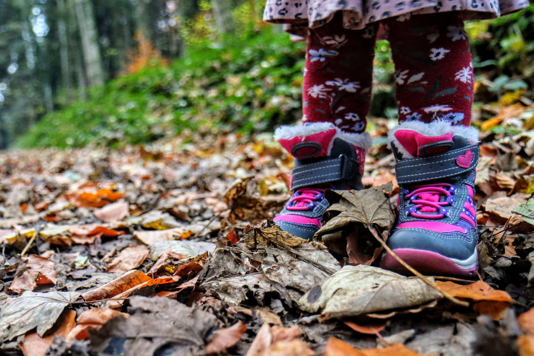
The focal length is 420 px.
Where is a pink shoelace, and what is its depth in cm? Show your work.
Position in the image: (430, 200)
Edge pixels: (407, 209), (455, 193)
Apparent span = sqrt((455 - 407)^2 + (209 - 193)^2) = 51 px
Actual span ≈ 4.6 cm
Depth = focal length * actual span / apparent span = 420 * 4.6 / 51 = 37.9 cm
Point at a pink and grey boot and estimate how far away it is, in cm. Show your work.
Position in the image: (435, 199)
Edge pixels: (434, 122), (437, 275)
Apparent span = sqrt((437 - 434)^2 + (275 - 122)^2) = 153 px
Actual span ≈ 13.5 cm
Depth = focal length * actual span / apparent span = 420 * 13.5 / 153 = 37.1 cm
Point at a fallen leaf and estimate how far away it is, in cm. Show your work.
Position in the image: (366, 292)
Edge pixels: (300, 298), (440, 293)
Apparent span = sqrt((440 - 300)^2 + (298 - 293)^2) = 140 px
Actual span ≈ 9.5 cm
Depth = focal length * actual span / apparent span = 420 * 9.5 / 140 = 28.5 cm
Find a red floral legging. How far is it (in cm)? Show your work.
Position in the image: (413, 62)
Edge pixels: (304, 78), (471, 63)
Apparent span = sqrt((471 - 304)^2 + (78 - 63)^2) = 168 px
Actual span ≈ 15.9 cm
Depth = focal length * actual span / apparent span = 420 * 15.9 / 168 = 39.8 cm
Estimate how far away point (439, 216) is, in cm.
35.7
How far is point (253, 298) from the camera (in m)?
0.321
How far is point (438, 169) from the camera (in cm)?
37.9
